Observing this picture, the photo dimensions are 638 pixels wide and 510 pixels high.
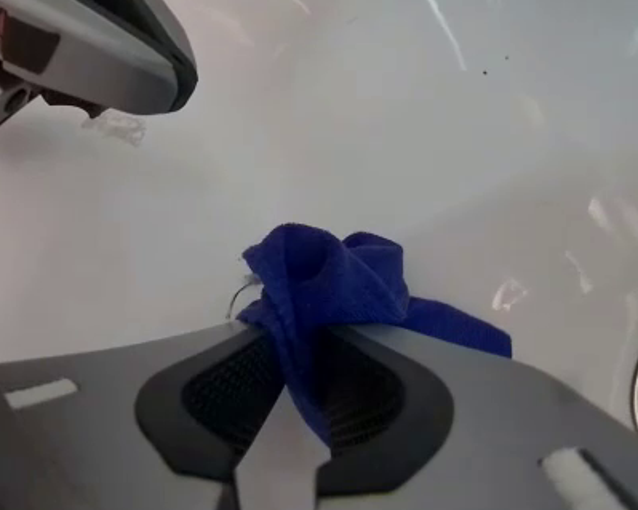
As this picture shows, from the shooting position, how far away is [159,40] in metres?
0.06

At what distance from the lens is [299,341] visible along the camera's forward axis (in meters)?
0.10

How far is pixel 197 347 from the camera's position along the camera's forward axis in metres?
0.08

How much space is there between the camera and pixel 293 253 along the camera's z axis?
0.360 ft

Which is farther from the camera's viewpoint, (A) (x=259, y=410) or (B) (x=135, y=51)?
(A) (x=259, y=410)

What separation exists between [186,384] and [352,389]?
0.06 metres

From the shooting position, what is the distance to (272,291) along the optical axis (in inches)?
4.05

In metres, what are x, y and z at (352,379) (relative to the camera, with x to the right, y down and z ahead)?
(0.013, 0.047, 0.089)

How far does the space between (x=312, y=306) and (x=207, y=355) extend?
0.04m

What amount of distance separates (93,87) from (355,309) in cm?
13.3

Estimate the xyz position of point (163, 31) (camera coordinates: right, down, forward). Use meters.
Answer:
(-0.063, -0.087, 0.059)

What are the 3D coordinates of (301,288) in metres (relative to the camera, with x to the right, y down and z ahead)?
(-0.007, 0.014, 0.105)

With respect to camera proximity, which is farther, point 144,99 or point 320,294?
point 320,294

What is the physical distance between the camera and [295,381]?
0.11 metres

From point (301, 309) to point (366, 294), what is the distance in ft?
0.09

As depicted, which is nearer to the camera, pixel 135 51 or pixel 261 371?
pixel 135 51

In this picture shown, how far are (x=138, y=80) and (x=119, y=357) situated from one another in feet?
0.30

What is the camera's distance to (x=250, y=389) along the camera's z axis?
0.298 feet

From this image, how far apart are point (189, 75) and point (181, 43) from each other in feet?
0.07

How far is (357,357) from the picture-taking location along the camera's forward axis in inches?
3.36

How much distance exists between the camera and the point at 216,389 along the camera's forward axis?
0.238 feet
